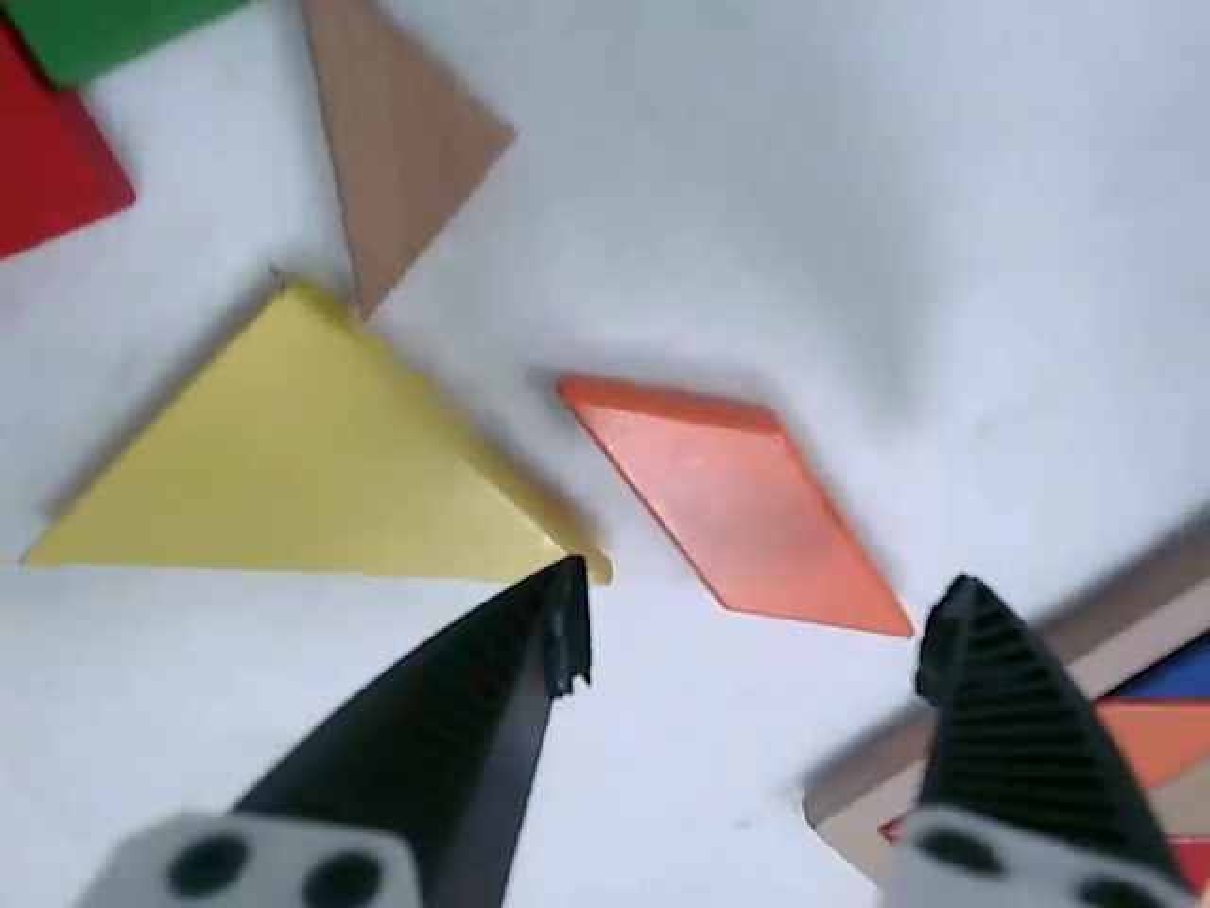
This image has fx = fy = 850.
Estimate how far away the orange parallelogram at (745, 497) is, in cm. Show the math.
Actual span ~ 2.9 cm
Opposite edges: (679, 548), (801, 454)
Apparent span = sqrt((801 - 679)**2 + (548 - 454)**2) = 154 px
Depth = focal length * actual span / apparent span = 850 * 2.9 / 154 = 16.0 cm
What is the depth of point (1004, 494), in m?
0.167
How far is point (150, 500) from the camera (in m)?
0.142
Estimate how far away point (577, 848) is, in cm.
21.3
